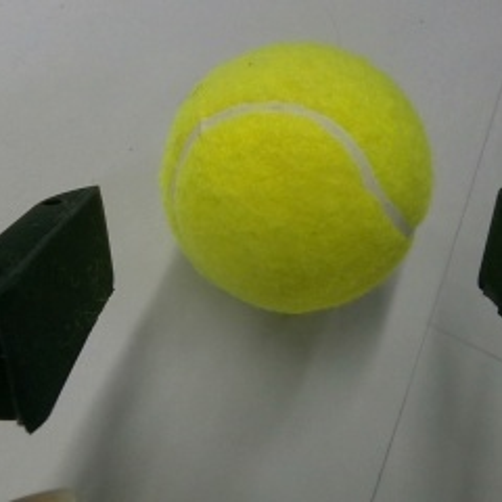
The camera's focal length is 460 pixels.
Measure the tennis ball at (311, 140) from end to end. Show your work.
True size ≈ 5.9 cm
Endpoints: (238, 295), (352, 55)
Size in pixels = √((352 - 238)² + (295 - 55)²) = 266 px
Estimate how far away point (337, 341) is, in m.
0.136
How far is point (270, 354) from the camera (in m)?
0.131
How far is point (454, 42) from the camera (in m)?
0.203
